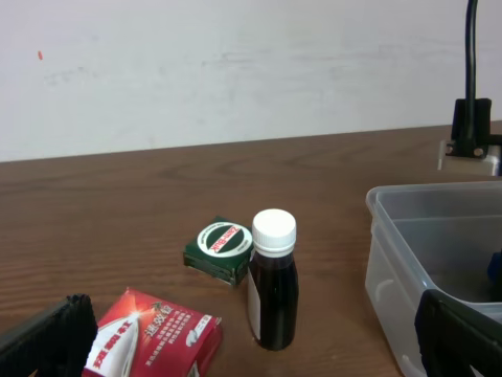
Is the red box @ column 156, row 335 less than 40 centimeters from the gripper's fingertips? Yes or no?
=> Yes
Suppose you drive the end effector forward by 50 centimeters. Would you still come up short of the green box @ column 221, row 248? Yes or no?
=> No
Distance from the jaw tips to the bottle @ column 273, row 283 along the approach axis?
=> 11.3 centimeters
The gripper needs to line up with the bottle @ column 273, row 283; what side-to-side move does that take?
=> Right: 1.9 centimeters
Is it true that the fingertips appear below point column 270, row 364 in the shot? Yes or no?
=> No
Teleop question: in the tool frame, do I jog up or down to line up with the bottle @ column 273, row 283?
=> Down
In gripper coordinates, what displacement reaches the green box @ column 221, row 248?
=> Left: 2.6 centimeters, down: 12.9 centimeters and forward: 20.7 centimeters
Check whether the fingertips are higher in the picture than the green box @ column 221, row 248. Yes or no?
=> No
